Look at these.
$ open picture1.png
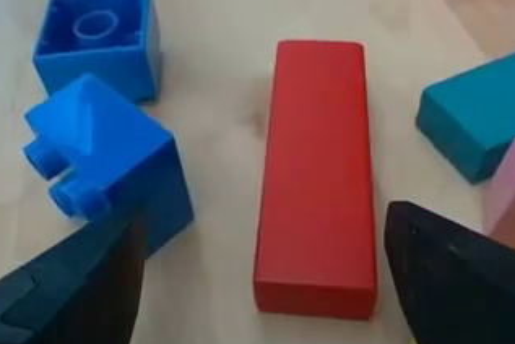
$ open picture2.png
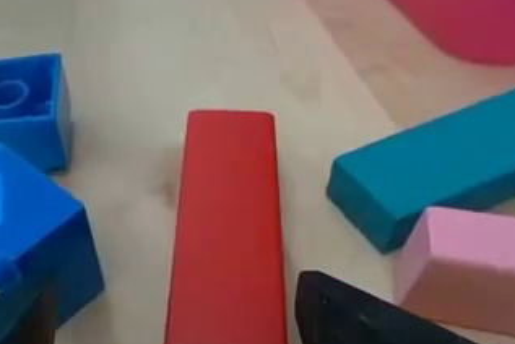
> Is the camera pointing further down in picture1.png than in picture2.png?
yes
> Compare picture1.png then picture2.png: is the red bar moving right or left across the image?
left
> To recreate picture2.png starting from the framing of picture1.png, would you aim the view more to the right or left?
right
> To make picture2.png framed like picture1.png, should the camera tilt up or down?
down
